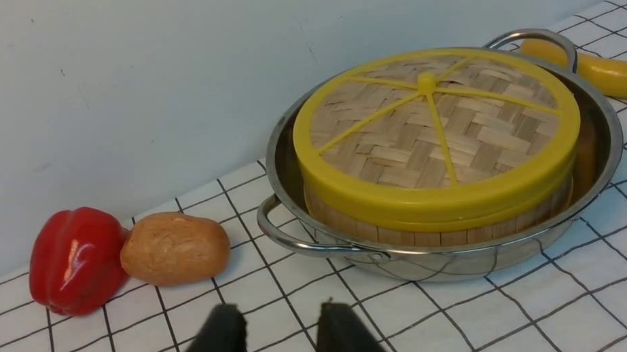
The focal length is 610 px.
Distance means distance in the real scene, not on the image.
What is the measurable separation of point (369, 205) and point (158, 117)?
9.24 inches

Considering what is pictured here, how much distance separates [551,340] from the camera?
0.432 m

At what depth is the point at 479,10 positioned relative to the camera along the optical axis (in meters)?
0.697

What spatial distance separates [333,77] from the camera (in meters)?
0.582

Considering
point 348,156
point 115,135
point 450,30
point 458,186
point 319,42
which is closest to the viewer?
point 458,186

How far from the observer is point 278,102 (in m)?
0.624

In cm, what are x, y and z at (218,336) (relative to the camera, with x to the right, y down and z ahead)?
(-1.5, 2.6, 9.8)

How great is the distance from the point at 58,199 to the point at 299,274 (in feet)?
0.783

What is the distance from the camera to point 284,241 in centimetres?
43.5

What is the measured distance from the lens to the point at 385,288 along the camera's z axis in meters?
0.485

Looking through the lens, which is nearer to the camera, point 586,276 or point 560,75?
point 586,276

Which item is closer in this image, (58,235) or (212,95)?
(58,235)

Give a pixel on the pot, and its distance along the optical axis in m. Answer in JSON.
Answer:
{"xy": [441, 261], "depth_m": 0.432}

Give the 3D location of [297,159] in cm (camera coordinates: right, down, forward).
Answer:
(-1.4, -1.4, 54.0)

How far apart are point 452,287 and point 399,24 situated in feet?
0.989

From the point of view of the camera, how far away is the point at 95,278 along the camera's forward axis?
0.491 metres

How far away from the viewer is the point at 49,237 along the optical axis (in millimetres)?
498

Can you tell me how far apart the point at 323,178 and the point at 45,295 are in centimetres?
24.4
